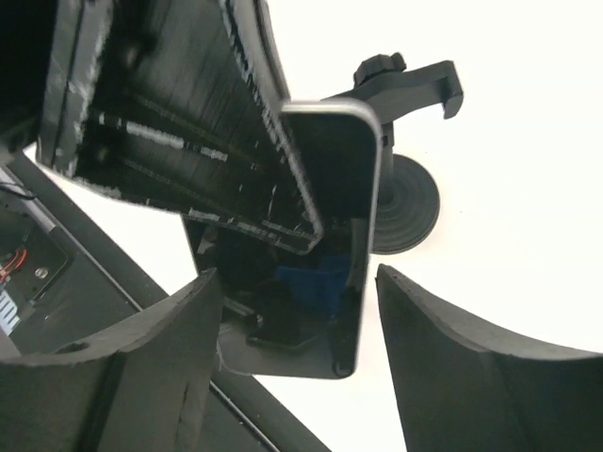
Tell me how far into the scene the surface at [442, 277] sits, measured from the camera.
[A] 21.9 inches
[B] 13.9 inches

[B] 13.9 inches

How far does the camera sit from the surface at [302, 137]?
[A] 4.5 inches
[B] 1.7 inches
[C] 7.2 inches
[D] 2.8 inches

[A] 4.5 inches

If you stretched a string from the surface at [551, 111] straight to the surface at [559, 287], how long would it be?
[A] 4.5 inches
[B] 7.5 inches
[C] 1.7 inches
[D] 2.8 inches

[B] 7.5 inches

Looking at this photo, what's the depth of the surface at [559, 287]?
[A] 12.9 inches
[B] 7.5 inches

[A] 12.9 inches

camera to the surface at [573, 204] distance pls
[A] 6.7 inches
[B] 13.8 inches

[B] 13.8 inches

Tell me how far into the scene the surface at [571, 232] sits, measured from the camera.
[A] 23.7 inches
[B] 7.6 inches
[C] 4.3 inches
[D] 13.4 inches

[D] 13.4 inches

